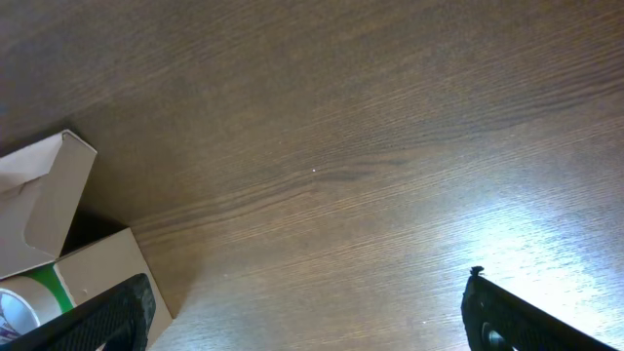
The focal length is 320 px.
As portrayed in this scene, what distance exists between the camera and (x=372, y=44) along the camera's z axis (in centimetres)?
30.9

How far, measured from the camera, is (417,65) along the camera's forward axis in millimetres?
307

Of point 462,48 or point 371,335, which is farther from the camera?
point 371,335

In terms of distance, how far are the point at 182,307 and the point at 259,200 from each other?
0.587ft

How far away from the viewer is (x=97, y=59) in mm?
354

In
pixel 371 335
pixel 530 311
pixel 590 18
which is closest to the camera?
pixel 530 311

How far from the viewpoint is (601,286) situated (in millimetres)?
319

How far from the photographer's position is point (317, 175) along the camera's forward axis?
1.119 ft

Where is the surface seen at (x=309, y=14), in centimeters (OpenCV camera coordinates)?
(0.0, -15.9, 31.3)

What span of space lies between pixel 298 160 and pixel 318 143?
28 mm

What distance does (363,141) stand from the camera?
1.075ft

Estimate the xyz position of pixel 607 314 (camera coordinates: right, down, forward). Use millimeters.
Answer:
(307, 144, 324)

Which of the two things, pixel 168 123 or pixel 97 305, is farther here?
pixel 168 123

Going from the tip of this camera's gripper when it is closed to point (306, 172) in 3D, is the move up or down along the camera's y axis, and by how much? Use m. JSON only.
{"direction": "up", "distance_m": 0.037}

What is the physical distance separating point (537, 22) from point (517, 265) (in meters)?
0.24

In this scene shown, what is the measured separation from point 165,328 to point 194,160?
0.731ft

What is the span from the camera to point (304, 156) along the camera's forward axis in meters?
0.34

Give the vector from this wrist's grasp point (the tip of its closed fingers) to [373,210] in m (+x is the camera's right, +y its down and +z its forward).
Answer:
(0.070, 0.003, 0.244)

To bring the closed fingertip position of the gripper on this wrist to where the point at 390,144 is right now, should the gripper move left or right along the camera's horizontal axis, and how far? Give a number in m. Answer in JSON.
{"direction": "right", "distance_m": 0.084}

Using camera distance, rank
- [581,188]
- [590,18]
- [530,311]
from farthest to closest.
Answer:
[581,188], [590,18], [530,311]

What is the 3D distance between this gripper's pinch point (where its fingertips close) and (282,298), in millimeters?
303

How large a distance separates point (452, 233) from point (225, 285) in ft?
0.88

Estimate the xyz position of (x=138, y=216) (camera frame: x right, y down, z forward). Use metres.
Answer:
(-0.207, 0.052, 0.382)

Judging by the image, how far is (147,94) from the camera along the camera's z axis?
35.2 cm

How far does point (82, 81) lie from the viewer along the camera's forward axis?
361 mm

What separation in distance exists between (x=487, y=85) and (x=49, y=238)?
0.43m

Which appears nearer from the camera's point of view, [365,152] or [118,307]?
[118,307]
